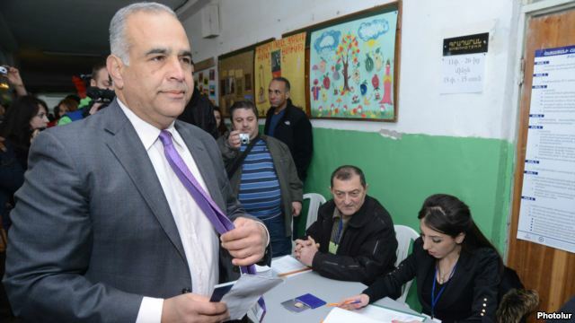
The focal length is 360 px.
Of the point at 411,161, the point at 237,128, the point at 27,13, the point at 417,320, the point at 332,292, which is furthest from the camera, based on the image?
the point at 27,13

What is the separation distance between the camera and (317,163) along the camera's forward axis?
339cm

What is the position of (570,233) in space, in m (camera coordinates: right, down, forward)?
(1.41, 0.36, 1.80)

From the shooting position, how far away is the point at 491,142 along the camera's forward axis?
202cm

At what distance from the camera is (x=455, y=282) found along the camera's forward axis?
1729mm

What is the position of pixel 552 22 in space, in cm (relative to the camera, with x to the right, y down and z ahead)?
(131, -69, 179)

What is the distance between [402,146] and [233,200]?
1.63 metres

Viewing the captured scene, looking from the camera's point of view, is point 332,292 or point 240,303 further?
point 332,292

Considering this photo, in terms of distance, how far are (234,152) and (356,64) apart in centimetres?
118

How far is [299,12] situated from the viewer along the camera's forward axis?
3406 mm

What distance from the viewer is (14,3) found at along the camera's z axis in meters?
5.39

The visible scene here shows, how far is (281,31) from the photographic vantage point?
3693 mm

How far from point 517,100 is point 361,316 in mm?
1426

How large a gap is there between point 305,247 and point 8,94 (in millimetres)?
9349

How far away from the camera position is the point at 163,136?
3.16 feet

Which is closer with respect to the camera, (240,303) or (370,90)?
(240,303)

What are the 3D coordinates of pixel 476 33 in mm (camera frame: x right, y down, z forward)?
(1063, -720, 2027)

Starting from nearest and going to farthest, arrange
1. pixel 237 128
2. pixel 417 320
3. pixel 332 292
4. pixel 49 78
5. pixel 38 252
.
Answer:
pixel 38 252
pixel 417 320
pixel 332 292
pixel 237 128
pixel 49 78

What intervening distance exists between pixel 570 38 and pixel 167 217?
199cm

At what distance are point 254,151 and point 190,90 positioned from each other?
1946 mm

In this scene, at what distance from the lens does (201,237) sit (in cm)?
97

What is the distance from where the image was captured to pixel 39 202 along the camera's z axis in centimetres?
74

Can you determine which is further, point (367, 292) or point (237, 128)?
point (237, 128)
